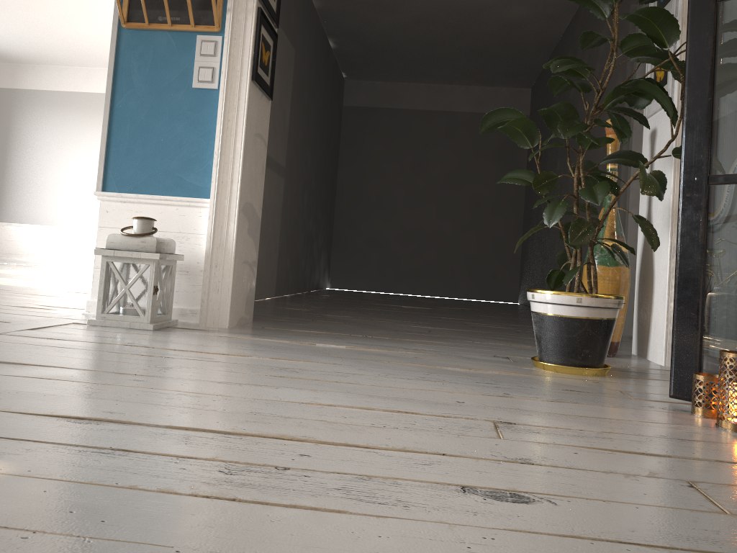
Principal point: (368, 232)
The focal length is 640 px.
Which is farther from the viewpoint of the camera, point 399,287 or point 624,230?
point 399,287

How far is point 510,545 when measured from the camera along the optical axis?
783mm

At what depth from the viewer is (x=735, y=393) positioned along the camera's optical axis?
5.34 feet

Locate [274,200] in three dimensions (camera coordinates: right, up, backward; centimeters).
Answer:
(-81, 28, -548)

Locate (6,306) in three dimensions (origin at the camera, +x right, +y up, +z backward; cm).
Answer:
(-182, -37, -320)

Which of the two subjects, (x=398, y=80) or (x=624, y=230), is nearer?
(x=624, y=230)

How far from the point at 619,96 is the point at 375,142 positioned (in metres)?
6.76

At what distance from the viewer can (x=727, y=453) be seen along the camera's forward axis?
131 centimetres

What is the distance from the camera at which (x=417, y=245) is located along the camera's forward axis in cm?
892

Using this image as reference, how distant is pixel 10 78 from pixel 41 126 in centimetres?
90

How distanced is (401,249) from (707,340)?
23.3ft

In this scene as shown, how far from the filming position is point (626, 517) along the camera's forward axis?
91cm

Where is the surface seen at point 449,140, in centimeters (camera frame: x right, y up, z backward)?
(114, 130, -897)

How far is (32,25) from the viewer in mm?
7859

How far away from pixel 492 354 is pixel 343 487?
1.85m

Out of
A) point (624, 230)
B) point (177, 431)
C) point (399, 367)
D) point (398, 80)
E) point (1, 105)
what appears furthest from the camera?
point (1, 105)

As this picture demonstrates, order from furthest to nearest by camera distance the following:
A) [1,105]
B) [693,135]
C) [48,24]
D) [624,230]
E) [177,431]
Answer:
[1,105] → [48,24] → [624,230] → [693,135] → [177,431]

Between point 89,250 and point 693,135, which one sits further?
point 89,250

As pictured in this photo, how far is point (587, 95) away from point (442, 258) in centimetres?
377

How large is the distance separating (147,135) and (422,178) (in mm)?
6179

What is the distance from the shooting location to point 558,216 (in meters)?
2.33

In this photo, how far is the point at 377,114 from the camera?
9.08m

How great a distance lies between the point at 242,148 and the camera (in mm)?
2995
